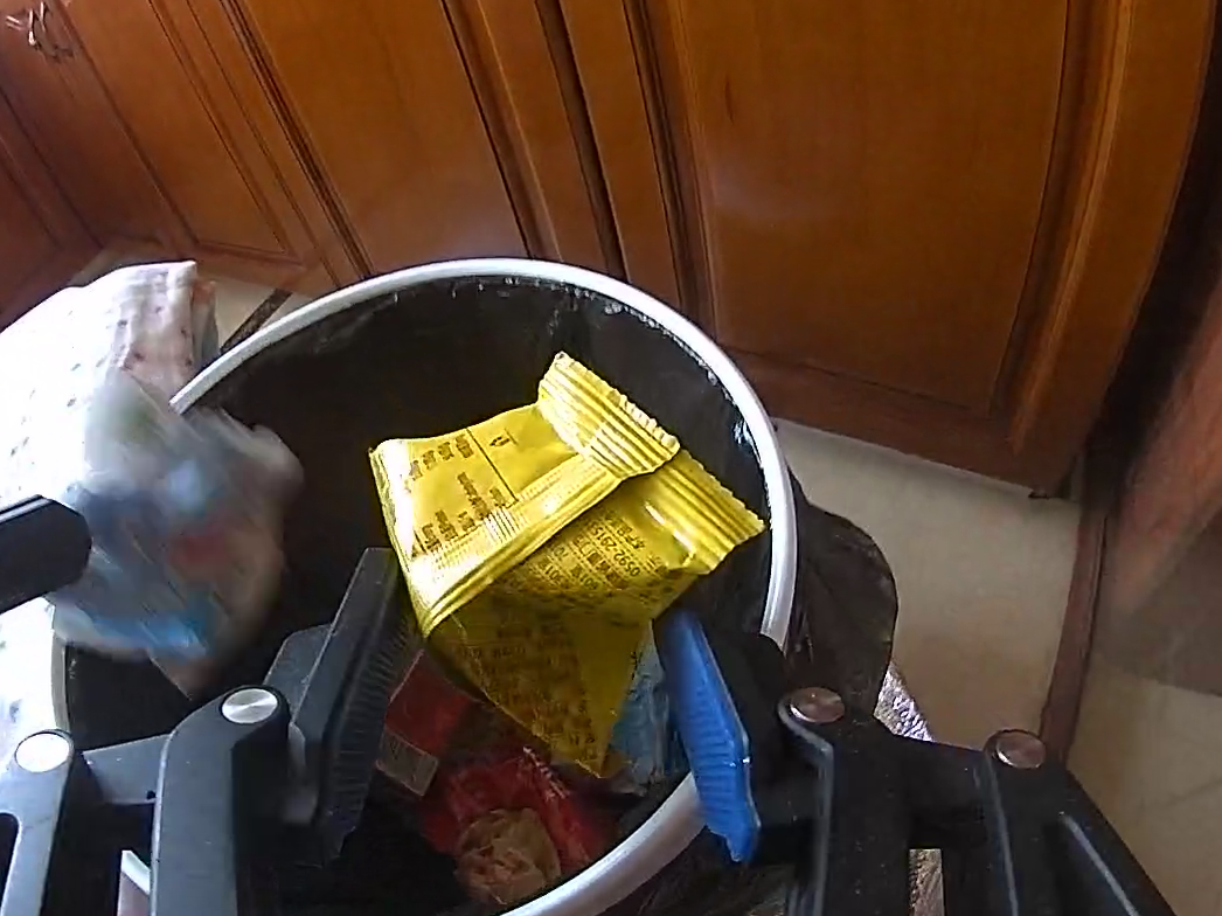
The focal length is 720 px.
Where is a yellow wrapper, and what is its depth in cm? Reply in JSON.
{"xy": [540, 543], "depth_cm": 10.3}
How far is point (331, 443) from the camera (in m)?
0.25
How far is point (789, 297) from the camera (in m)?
0.56
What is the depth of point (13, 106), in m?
1.11
